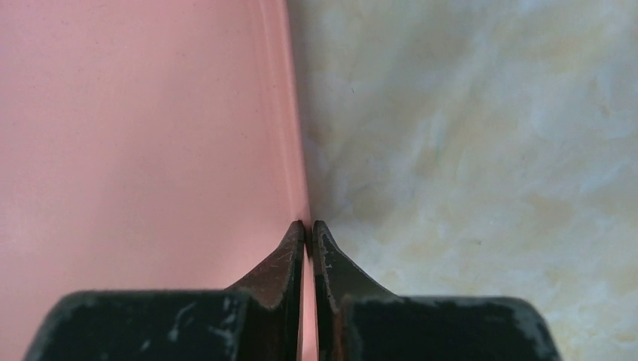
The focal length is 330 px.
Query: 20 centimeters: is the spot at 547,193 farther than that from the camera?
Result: No.
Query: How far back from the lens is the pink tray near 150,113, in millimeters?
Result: 131 millimeters.
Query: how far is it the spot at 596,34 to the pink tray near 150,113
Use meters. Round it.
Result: 0.17 meters.
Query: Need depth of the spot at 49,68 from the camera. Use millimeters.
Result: 124 millimeters.
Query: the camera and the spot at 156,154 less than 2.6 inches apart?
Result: No.
